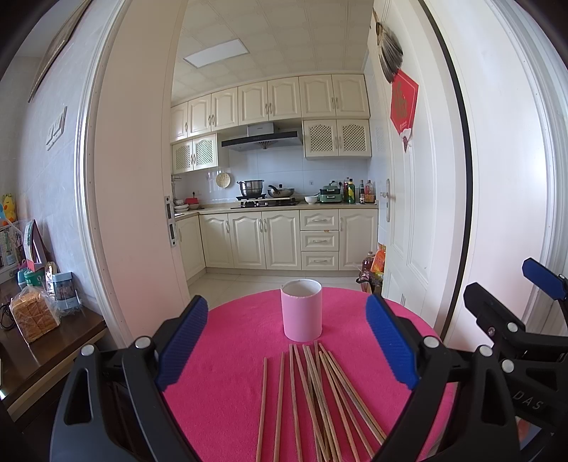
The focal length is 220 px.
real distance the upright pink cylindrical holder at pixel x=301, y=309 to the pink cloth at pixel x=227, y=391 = 20 centimetres
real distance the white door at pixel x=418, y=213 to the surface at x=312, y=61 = 208 centimetres
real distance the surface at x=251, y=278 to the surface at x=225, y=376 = 227 centimetres
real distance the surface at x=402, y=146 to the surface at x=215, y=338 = 110 centimetres
